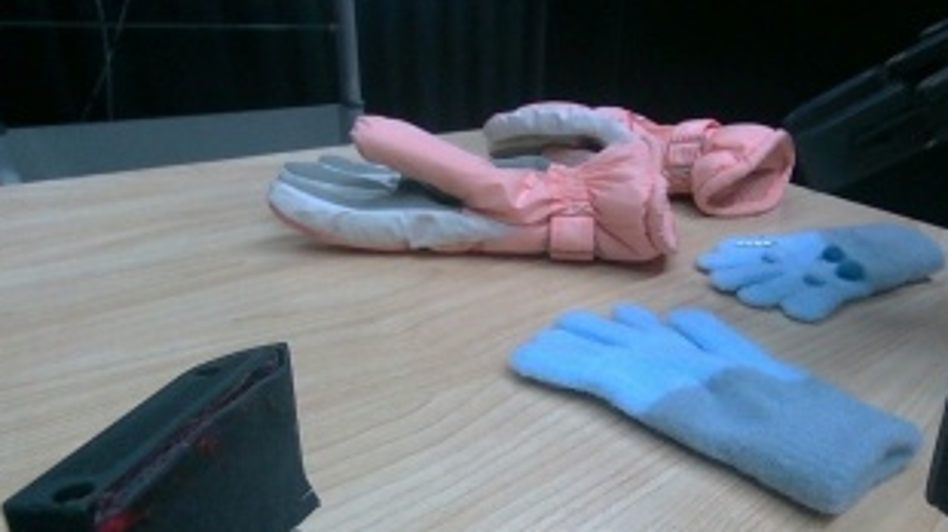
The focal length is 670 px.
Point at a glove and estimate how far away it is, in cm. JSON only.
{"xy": [680, 374], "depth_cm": 23.1}
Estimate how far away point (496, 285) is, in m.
0.316
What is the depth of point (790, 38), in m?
0.799
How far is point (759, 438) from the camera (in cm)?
19.9
